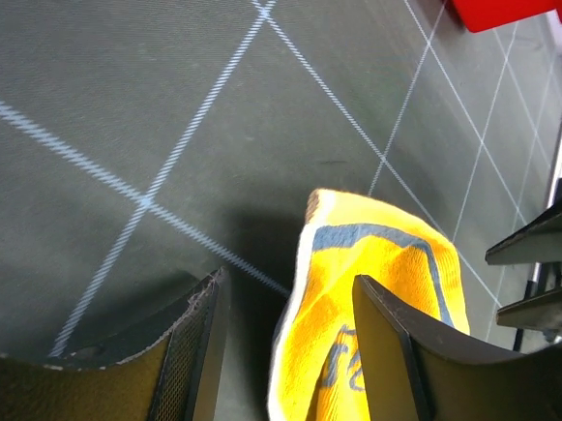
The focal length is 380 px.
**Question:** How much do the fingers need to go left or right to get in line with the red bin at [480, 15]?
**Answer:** Right by 5.6 in

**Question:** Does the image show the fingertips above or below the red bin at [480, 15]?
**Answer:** Below

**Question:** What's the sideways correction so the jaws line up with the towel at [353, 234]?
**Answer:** Right by 1.1 in

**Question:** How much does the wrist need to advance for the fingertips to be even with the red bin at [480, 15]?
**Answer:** 9.0 in

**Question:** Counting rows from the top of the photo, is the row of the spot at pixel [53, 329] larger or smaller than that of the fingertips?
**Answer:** Larger

